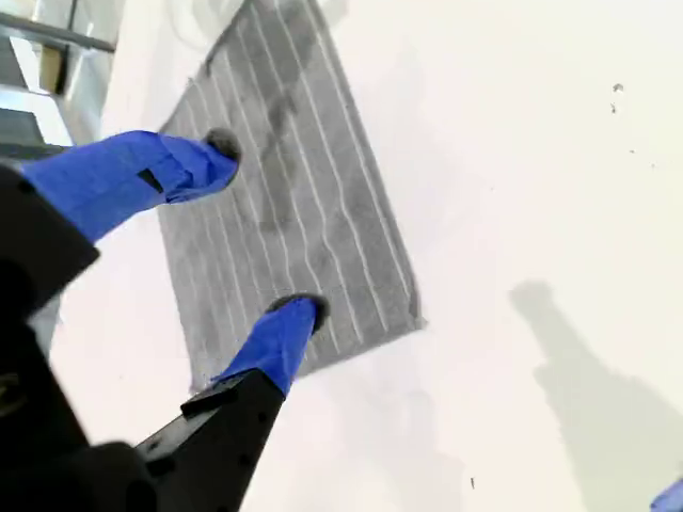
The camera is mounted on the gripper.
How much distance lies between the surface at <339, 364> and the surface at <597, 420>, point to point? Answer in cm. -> Approximately 16.9 cm.
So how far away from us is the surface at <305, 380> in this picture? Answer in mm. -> Somewhere near 367 mm.
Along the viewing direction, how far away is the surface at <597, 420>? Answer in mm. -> That's 216 mm.
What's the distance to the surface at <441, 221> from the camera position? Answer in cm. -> Depth: 27.6 cm.
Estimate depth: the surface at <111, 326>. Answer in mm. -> Looks like 691 mm.
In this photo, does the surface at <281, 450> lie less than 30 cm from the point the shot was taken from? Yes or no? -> no
